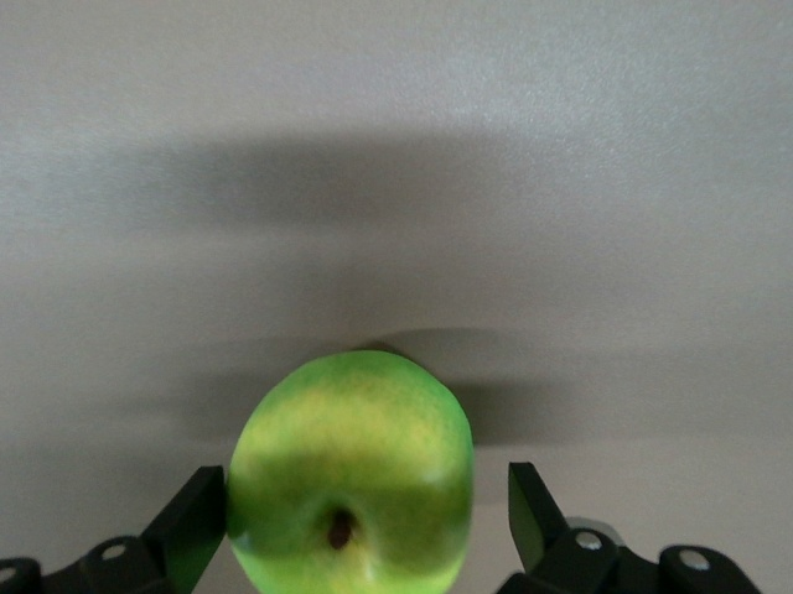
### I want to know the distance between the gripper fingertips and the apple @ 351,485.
I estimate 3.7 cm.

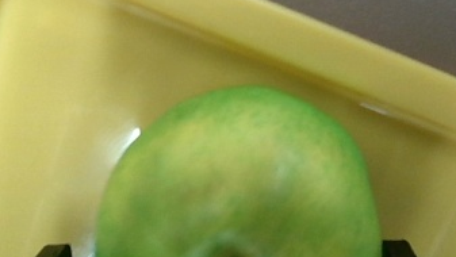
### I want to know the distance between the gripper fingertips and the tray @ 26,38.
I estimate 9.7 cm.

